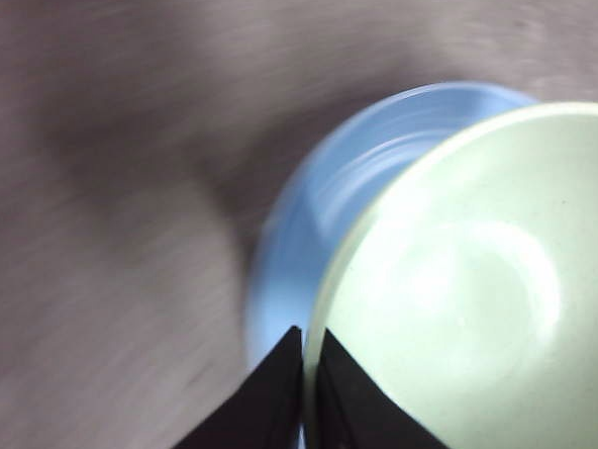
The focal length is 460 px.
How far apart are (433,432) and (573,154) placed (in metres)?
0.093

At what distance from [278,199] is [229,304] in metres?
0.053

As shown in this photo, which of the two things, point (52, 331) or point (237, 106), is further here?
point (237, 106)

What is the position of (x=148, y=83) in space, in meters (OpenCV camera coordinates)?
(-0.066, -0.062, 0.204)

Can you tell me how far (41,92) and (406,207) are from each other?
159 millimetres

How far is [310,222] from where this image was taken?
20.6cm

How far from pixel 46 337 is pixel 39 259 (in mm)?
32

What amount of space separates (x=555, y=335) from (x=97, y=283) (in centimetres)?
17.6

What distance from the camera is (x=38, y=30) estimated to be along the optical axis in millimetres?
194

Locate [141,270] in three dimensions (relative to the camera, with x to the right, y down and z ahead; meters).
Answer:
(-0.068, 0.020, 0.200)

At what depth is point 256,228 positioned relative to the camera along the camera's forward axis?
21.3cm

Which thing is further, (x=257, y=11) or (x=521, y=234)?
(x=257, y=11)

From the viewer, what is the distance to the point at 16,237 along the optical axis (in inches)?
7.45

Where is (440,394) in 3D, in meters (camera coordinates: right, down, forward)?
(0.046, 0.055, 0.147)

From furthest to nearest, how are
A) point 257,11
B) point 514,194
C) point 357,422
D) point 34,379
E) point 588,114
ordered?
point 257,11 > point 34,379 > point 514,194 > point 588,114 > point 357,422

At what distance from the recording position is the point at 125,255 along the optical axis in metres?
0.199

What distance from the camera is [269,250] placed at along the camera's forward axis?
190 mm

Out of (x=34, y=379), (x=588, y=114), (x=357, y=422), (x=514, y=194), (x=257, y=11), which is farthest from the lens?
(x=257, y=11)

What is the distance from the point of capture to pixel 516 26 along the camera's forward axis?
25.3 cm

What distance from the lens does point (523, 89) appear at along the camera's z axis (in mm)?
252

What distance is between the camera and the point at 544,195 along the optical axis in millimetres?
137

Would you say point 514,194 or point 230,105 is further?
point 230,105

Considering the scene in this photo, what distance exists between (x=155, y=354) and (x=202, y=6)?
15.6 centimetres
